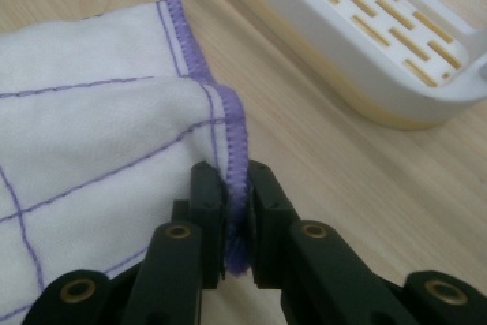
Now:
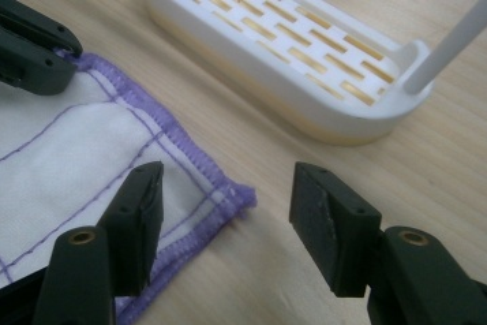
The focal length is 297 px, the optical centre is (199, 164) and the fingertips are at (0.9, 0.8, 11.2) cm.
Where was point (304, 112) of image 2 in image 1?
[363, 85]
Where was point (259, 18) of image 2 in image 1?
out of view
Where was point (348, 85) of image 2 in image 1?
[410, 64]
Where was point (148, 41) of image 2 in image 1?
out of view
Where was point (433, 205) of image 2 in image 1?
[480, 203]
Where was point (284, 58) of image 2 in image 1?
[349, 24]
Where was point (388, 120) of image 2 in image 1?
[456, 105]
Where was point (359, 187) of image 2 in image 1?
[405, 174]
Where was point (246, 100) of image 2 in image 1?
[297, 65]
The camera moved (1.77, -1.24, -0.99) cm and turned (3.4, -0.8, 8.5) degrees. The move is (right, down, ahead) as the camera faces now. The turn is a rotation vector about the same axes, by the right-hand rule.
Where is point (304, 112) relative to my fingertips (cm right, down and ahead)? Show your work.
Match in image 1: (363, 85)
Lens distortion: small
Without the rotation = (363, 85) rotated by (-3.4, 0.8, -8.5) degrees = (354, 80)
Shift in x = 354 − 304 = 50 px
Pixels from centre = 354 − 199 = 155 px
Depth = (focal length × move right − pixels from centre × move ahead) / shift = (297 × 1.77 − 155 × (-0.99)) / 50 = (525.69 − (-153.45)) / 50 = 679.14 / 50 = 13.6 cm
Right of the camera = (x − centre x) × depth / focal length = (304 − 199) × 13.6 / 297 = 4.8 cm
Down from the camera = (y − centre y) × depth / focal length = (112 − 164) × 13.6 / 297 = -2.4 cm
Offset = (right, down, depth) − fingertips = (4.8, -2.4, 13.6) − (0.9, 0.8, 11.2) = (3.9, -3.2, 2.4) cm
Would the fingertips close on that exact spot? no
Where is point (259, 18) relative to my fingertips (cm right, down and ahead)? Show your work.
Match in image 1: out of view, so can't triangulate
Depth ≈ 16.2 cm
Right of the camera = (x − centre x) × depth / focal length = (259 − 199) × 16.2 / 297 = 3.3 cm
Down from the camera = (y − centre y) × depth / focal length = (18 − 164) × 16.2 / 297 = -8.0 cm
Offset = (right, down, depth) − fingertips = (3.3, -8.0, 16.2) − (0.9, 0.8, 11.2) = (2.4, -8.8, 5.0) cm
Would the fingertips close on that exact spot? no
